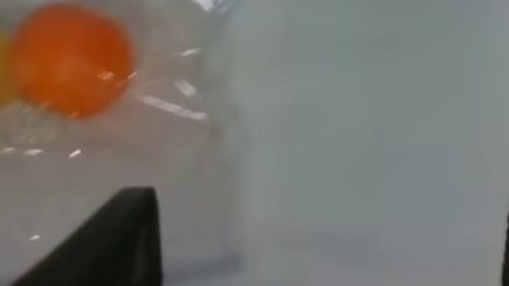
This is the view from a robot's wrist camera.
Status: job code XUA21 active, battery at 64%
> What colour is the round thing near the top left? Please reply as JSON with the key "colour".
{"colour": "orange"}
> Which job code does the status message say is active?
XUA21
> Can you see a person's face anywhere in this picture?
No, no face is visible.
> How far away along the pointing direction is the bag at <83, 157> from the gripper fingertips?
Roughly 30.9 cm.
> Is the bag at <83, 157> sitting left or right of the fingertips?
I'd say left.
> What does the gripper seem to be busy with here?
Handling a clear plastic bag
